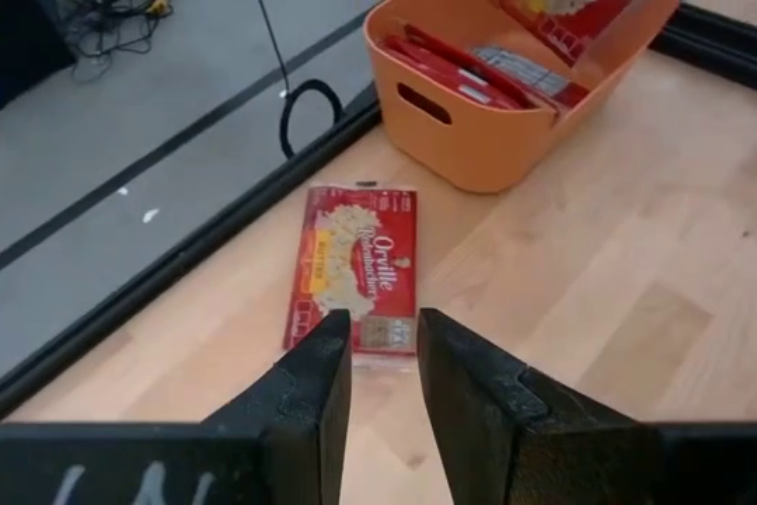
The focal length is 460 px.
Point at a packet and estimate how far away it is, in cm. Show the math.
Position in the image: (356, 264)
Opposite edges: (296, 267), (414, 270)
Span in the image = √((414 - 296)² + (270 - 267)²) = 118 px
Real span ≈ 10.0 cm
Distance from the camera = focal length × real span / span in the image = 460 × 10.0 / 118 = 39.0 cm
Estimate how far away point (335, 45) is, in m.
1.93
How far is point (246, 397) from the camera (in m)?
0.07
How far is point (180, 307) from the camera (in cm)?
39.2
